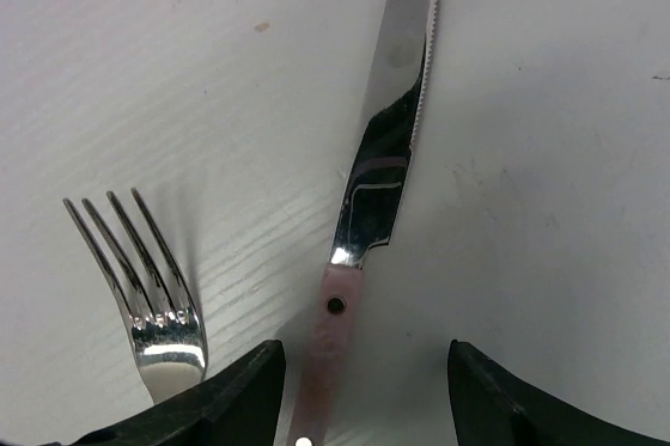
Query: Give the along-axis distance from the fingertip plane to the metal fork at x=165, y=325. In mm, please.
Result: 6 mm.
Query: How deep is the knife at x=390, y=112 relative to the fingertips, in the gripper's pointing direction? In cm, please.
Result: 4.8 cm.
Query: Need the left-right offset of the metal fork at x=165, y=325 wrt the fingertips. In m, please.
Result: Left by 0.064 m.
